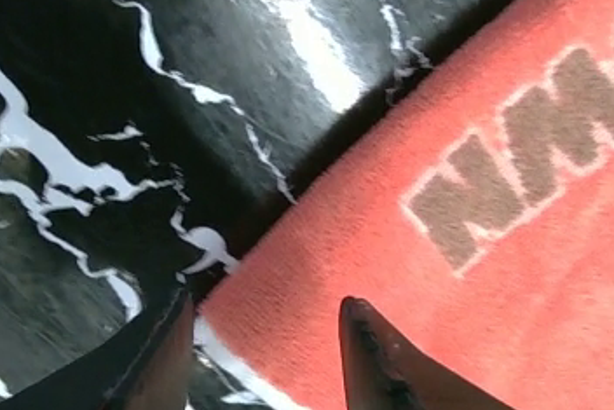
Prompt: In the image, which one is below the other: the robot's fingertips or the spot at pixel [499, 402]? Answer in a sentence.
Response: The spot at pixel [499, 402] appears below the robot's fingertips in the image.

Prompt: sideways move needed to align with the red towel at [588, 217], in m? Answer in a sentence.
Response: The left/right displacement of the red towel at [588, 217] relative to the tool tip is 0.088 m right.

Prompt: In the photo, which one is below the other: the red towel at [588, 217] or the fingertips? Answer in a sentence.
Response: In the photo, the fingertips are below the red towel at [588, 217].

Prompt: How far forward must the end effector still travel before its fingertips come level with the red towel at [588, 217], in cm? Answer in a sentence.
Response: In the pointing direction, the distance still to close between the jaws and the red towel at [588, 217] is 4.0 cm.

